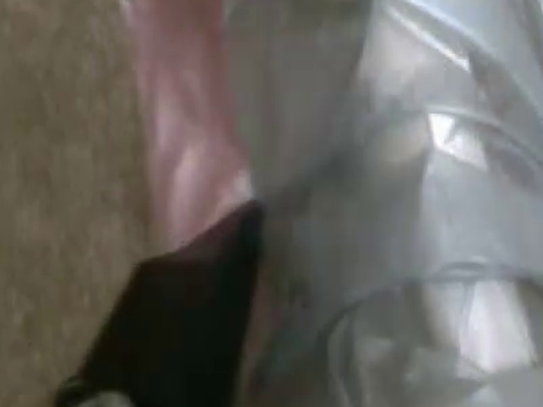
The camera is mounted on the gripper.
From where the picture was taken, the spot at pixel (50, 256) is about 13.8 inches away.
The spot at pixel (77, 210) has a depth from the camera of 14.3 inches.
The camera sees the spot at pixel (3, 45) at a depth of 15.0 inches.
